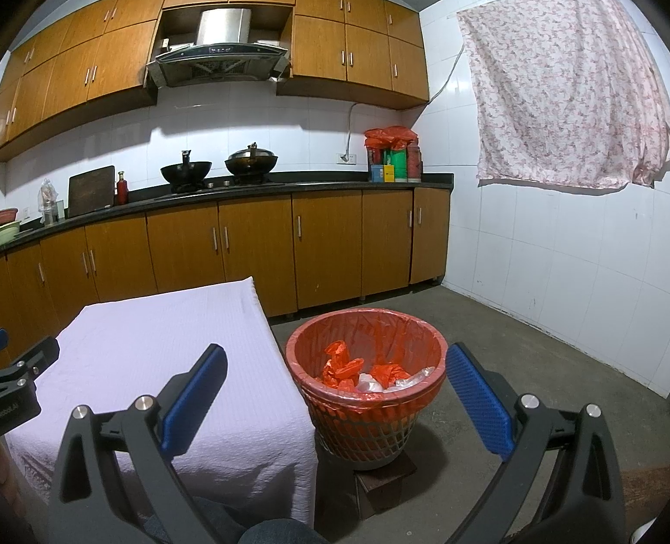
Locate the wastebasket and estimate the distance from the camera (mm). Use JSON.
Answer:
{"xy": [367, 380], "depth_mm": 518}

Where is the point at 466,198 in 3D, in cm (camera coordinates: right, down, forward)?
(89.3, -50.2, 161.2)

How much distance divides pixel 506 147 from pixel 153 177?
223.6cm

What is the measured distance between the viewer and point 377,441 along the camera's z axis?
0.377 metres

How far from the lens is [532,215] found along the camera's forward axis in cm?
117.3

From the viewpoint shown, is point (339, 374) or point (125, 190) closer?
point (339, 374)

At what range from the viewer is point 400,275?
1733mm

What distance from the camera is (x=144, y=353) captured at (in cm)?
38.2

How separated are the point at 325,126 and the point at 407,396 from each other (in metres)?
1.951

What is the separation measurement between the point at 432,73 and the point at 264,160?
1.500 m

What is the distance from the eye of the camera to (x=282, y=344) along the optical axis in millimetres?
1280

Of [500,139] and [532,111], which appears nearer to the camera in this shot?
[532,111]

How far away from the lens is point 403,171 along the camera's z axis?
74.29 inches

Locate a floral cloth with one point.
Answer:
(564,90)

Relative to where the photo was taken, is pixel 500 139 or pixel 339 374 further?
pixel 500 139

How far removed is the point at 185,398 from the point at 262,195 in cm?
128.0

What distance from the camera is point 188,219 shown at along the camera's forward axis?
1124 mm

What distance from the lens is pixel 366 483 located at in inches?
16.04

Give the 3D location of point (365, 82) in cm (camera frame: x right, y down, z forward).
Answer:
(20.4, -127.5, 145.4)
